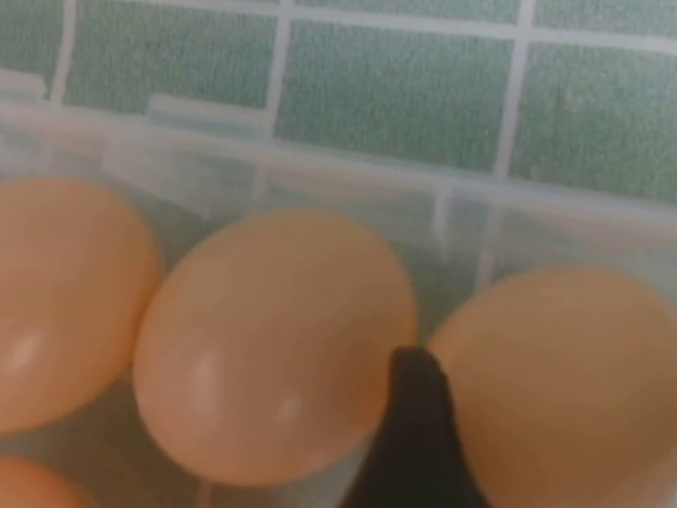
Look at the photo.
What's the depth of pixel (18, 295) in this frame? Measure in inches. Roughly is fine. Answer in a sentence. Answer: Seen from the camera, pixel (18, 295) lies at a depth of 6 in.
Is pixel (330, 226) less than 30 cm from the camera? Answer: yes
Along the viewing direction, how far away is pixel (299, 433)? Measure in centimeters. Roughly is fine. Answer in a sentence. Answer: Looking through the camera, pixel (299, 433) is about 14 cm away.
